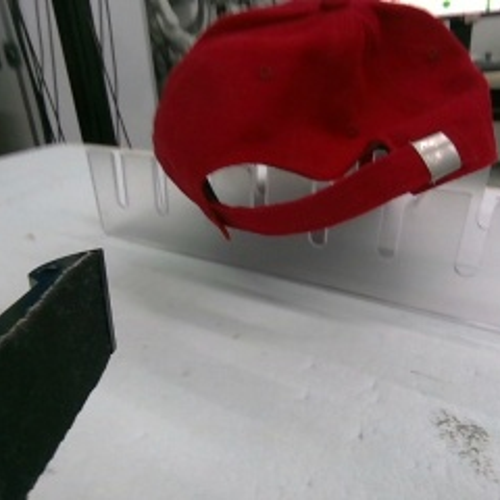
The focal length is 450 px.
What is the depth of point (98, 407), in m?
0.185
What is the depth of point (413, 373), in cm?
19.3
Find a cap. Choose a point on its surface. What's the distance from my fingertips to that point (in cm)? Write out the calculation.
Where the fingertips would meet: pixel (304, 275), depth ≈ 11.2 cm
Cap: pixel (315, 82), depth ≈ 22.1 cm
Ahead = object depth − fingertip depth = 22.1 − 11.2 = 10.9 cm
Right of the fingertips ≈ 1.4 cm
Down from the fingertips ≈ -8.8 cm
Distance = √(ahead² + right² + down²) = √(10.9² + 1.4² + (-8.8)²) = 14.1 cm
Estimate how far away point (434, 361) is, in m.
0.199
